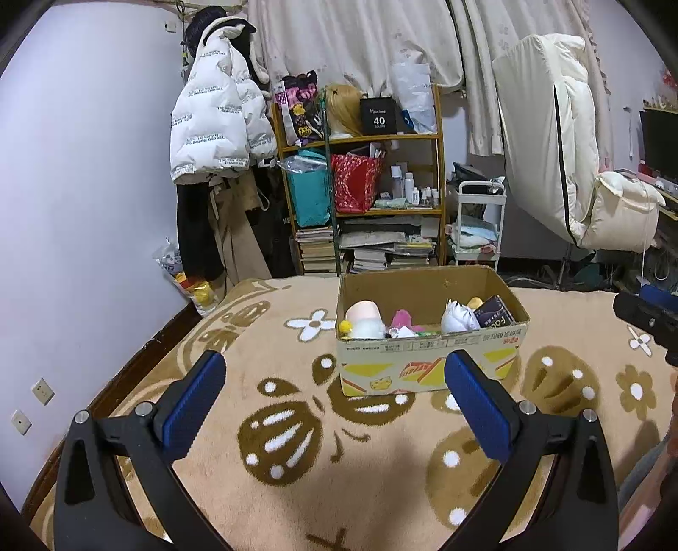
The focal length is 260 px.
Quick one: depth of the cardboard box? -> 286 mm.
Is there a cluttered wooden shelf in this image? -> Yep.
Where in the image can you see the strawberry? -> Can't see any strawberry.
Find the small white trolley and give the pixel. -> column 479, row 225
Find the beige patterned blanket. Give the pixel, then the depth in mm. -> column 297, row 458, 255 mm
